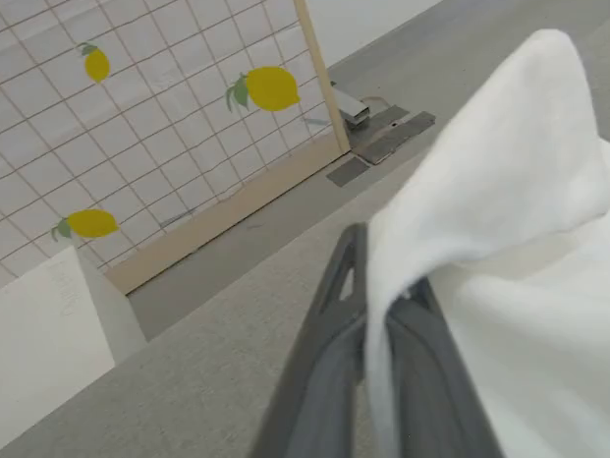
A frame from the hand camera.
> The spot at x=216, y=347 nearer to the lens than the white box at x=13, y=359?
yes
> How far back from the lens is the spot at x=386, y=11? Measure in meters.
Depth: 0.983 m.
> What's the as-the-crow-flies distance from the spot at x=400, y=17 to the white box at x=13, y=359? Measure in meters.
It's about 0.922 m.
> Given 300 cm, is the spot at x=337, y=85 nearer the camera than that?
yes
